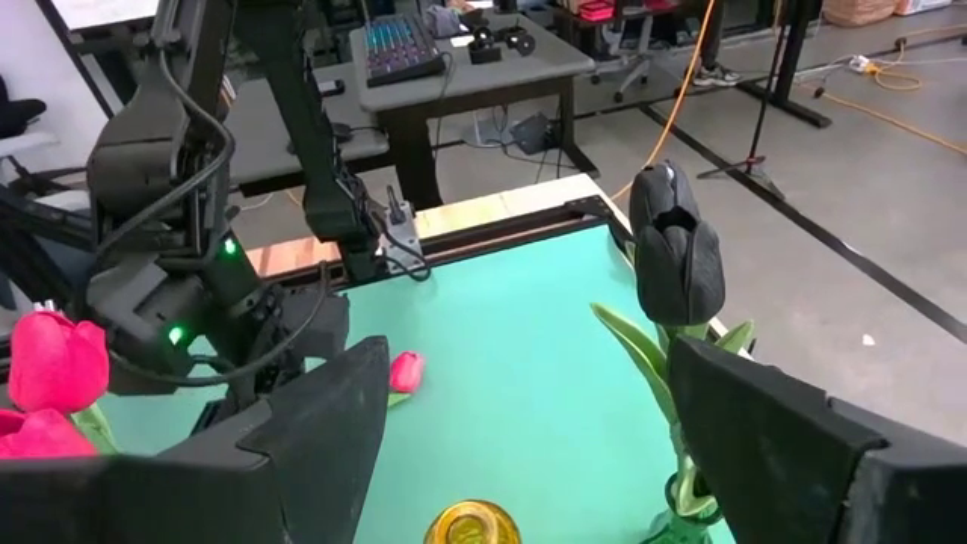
If this image were shown on a transparent display and viewed from its back, is the pale green leaf near <744, 337> to the left or right of the bright red tulip near <38, 432>?
Answer:
left
To push the bright red tulip near <38, 432> off the farther of the photo's left and right edges, which side of it do I poke, right or left?
Answer:
left
If the next step is grabbing the pale green leaf near <744, 337>, which way, left or right in the camera image, should the gripper head?
Answer:
right
